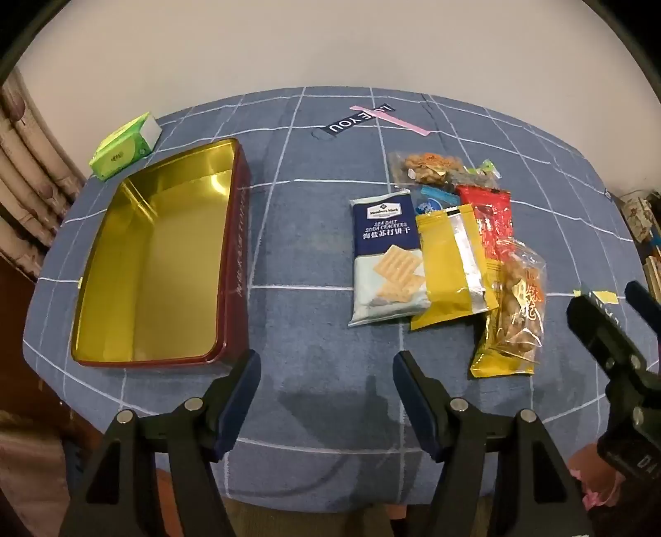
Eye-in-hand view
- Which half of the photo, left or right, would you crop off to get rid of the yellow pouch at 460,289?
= right
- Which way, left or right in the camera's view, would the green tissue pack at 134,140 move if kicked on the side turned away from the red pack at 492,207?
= right
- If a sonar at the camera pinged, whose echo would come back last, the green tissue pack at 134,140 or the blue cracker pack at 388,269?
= the green tissue pack
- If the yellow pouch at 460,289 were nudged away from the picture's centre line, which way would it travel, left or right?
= right
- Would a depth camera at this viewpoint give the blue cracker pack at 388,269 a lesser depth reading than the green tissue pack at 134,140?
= yes
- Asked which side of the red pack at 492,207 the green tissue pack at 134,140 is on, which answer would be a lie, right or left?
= right
